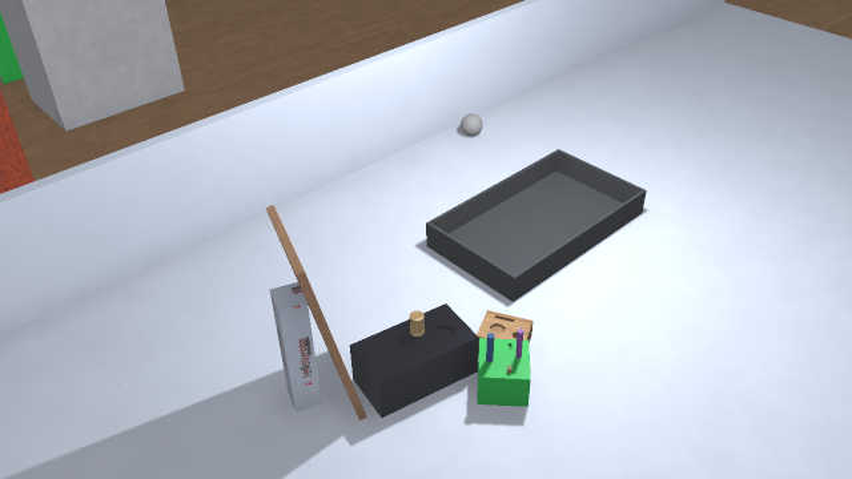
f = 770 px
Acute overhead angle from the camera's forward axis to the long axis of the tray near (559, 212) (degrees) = 48
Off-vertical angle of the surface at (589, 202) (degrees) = 90
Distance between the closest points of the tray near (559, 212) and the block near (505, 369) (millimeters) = 126
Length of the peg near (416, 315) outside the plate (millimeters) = 28
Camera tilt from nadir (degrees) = 53
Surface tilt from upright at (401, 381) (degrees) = 1
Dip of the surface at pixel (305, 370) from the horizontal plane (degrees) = 90
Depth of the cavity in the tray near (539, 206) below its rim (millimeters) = 41
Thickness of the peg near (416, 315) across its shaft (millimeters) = 18
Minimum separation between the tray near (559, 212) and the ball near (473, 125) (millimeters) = 178
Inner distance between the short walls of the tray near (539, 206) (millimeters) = 312
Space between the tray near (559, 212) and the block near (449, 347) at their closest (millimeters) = 120
